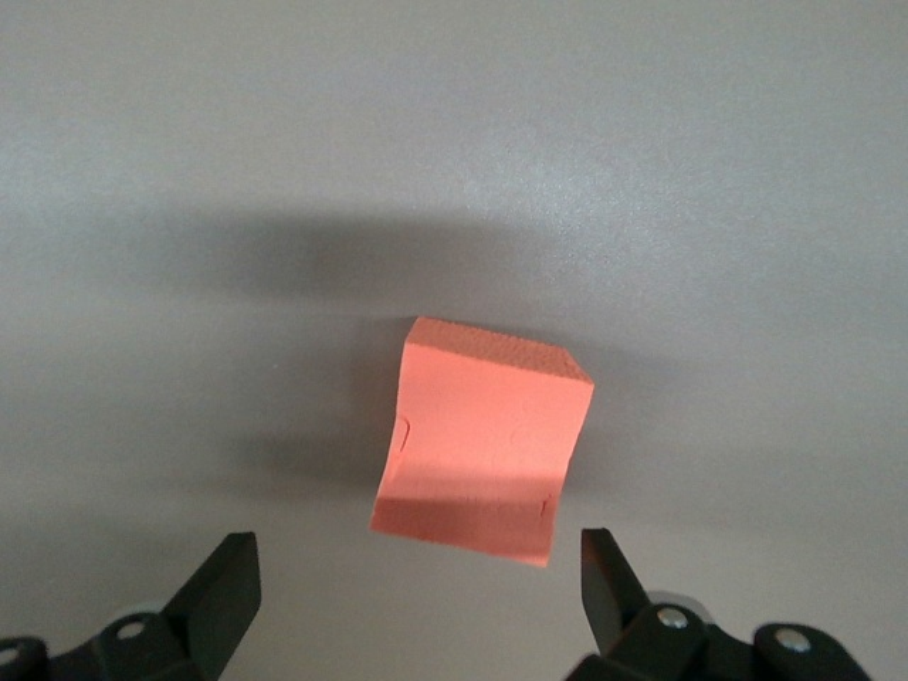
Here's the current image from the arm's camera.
- Would a move to the left bring the gripper in line with the orange block at 483,441?
- no
- On the wrist camera, does the arm need to shift up or down to be pointed dead at the orange block at 483,441? Tell me briefly.
- Up, toward the orange block at 483,441.
- How much does the wrist need to advance for the fingertips to be even with the orange block at 483,441, in inches? Tell me briefly.
- About 0.9 inches.
